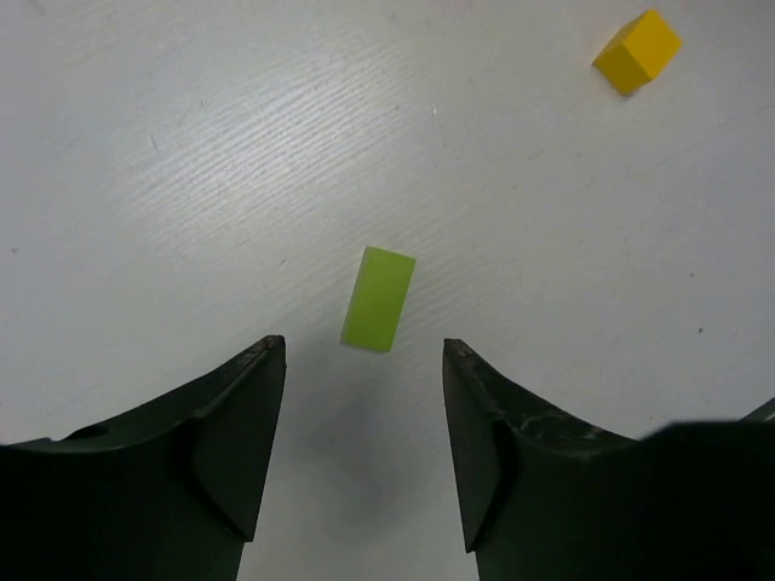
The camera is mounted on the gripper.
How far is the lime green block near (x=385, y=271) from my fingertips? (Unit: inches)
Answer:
About 3.7 inches.
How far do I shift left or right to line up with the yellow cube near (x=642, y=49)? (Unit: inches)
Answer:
Right 5.3 inches.
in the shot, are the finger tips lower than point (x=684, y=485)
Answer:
No.
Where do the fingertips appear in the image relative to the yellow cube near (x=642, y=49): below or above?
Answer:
Below.
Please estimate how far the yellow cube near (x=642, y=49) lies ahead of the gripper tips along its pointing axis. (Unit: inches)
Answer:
About 6.4 inches.
